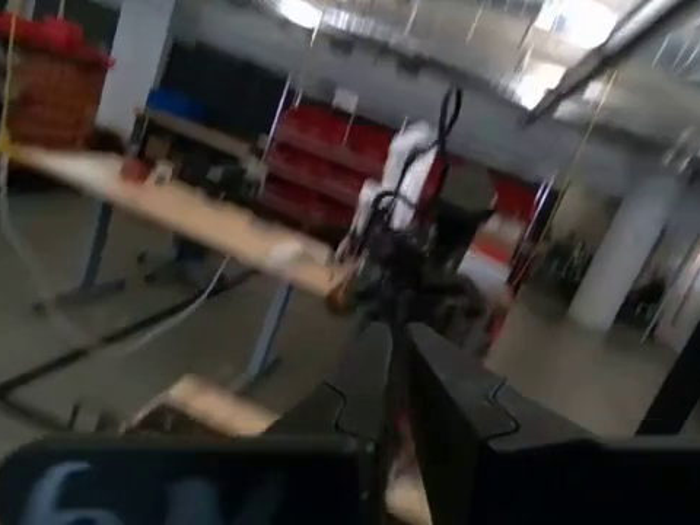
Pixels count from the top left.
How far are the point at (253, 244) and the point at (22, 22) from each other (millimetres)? 3045
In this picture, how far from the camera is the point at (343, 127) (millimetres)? 4825
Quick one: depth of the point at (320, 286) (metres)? 2.327
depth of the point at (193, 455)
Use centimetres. 3.4
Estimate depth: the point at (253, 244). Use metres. 2.551
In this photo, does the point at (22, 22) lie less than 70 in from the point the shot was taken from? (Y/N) N
